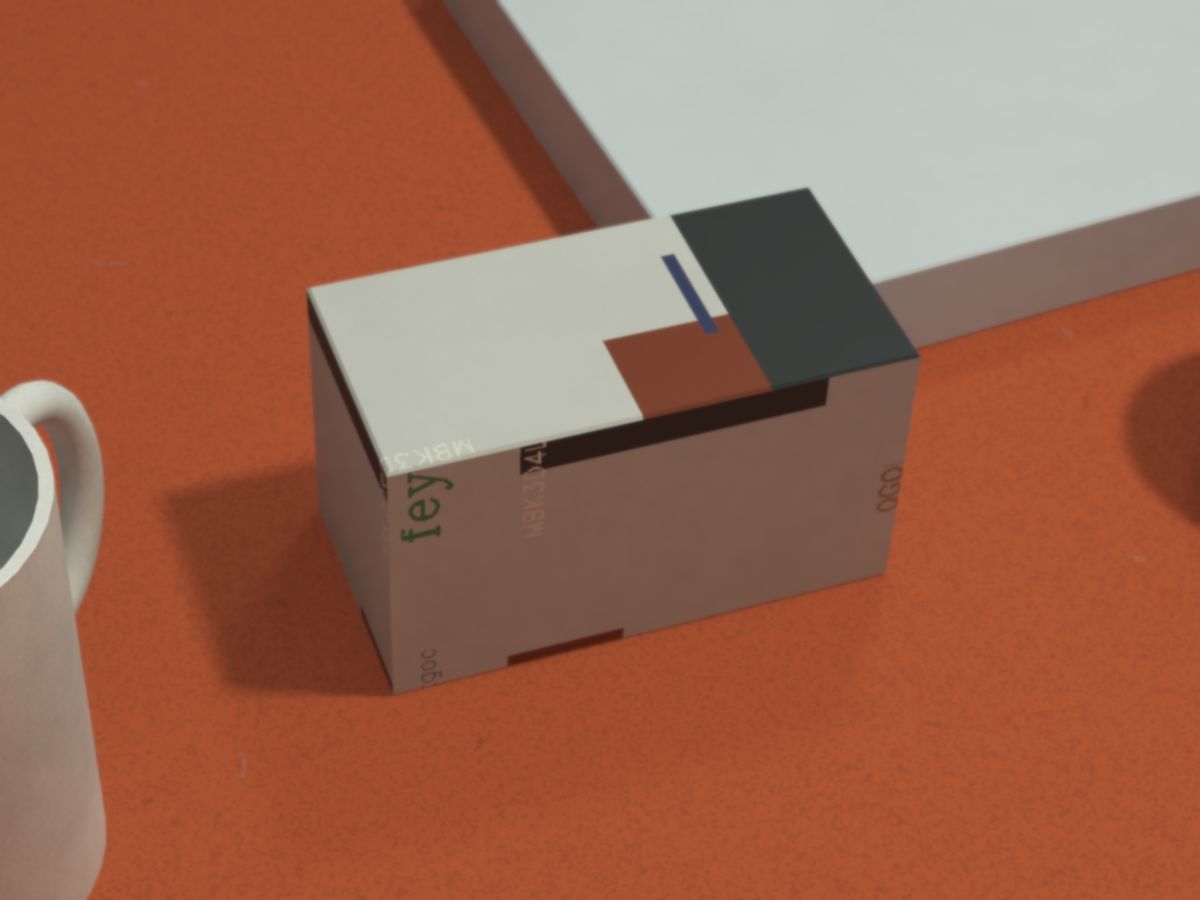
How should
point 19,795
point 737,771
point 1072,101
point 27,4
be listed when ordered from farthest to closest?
point 27,4, point 1072,101, point 737,771, point 19,795

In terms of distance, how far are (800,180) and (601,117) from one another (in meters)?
0.062

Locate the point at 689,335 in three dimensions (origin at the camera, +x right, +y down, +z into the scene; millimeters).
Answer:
(21, -27, 632)

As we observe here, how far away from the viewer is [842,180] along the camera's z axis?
2.461ft

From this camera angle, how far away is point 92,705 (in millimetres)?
642

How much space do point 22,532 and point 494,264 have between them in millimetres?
139

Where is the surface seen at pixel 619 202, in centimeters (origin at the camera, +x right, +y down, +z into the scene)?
(0.6, -7.1, 75.6)

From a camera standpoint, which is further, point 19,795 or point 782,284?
point 782,284

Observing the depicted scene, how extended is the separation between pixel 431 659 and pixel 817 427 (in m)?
0.109

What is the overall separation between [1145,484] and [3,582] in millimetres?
327

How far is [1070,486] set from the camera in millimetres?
709

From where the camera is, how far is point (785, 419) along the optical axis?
628 millimetres

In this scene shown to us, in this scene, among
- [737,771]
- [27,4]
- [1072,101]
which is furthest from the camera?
[27,4]

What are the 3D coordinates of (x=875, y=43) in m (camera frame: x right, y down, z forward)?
(0.083, -0.123, 0.799)

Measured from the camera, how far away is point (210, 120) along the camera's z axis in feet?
2.659

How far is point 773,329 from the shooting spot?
634mm

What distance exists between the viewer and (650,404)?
2.013 ft

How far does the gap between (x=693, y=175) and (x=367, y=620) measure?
17.3 cm

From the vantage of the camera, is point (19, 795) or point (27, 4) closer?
point (19, 795)

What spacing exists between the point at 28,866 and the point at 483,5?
0.350m

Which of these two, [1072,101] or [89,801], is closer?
[89,801]

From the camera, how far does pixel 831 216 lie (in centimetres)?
73.8

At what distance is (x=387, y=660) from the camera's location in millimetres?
644
